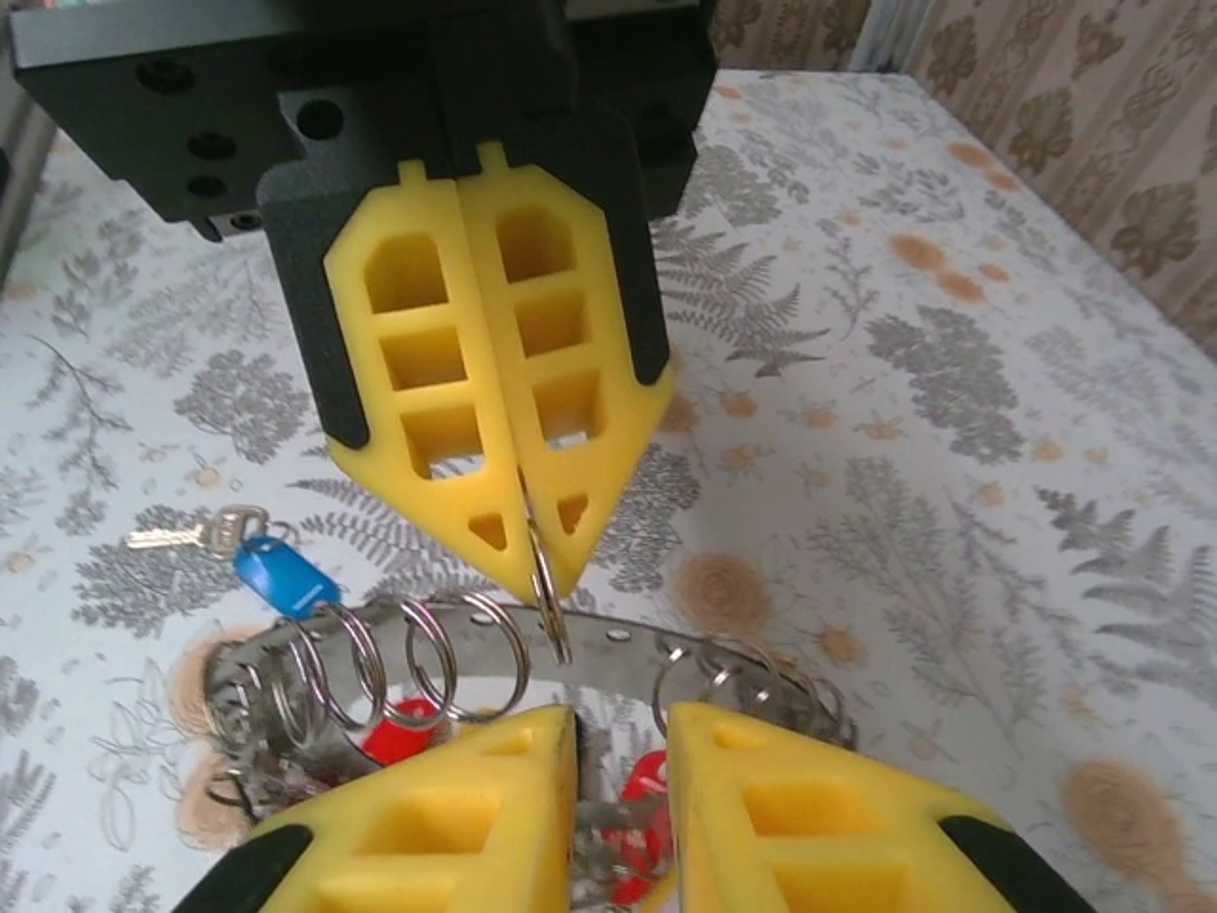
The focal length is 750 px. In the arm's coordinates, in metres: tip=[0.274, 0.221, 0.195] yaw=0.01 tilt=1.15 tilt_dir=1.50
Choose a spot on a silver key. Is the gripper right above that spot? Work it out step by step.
Silver key: at (191, 531)
Going straight down, the gripper lands: below the image
Error right in the image: about -0.147 m
Error up in the image: about 0.142 m
Image right, in the arm's axes = (cos(yaw), sin(yaw)) = (cos(0.01), sin(0.01)) = (1.000, 0.010)
Image up, in the arm's axes = (-sin(yaw), cos(yaw)) = (-0.010, 1.000)
Move = error right * image right + error up * image up = -0.147 * (1.000, 0.010) + 0.142 * (-0.010, 1.000) = (-0.148, 0.141) m
Goal = tip + move = (0.274, 0.221) + (-0.148, 0.141) = (0.126, 0.362) m
Length of the move = sqrt((-0.148)^2 + 0.141^2) = 0.204 m
Lined up (within 0.02 m)? 0.204 >= 0.02, so no
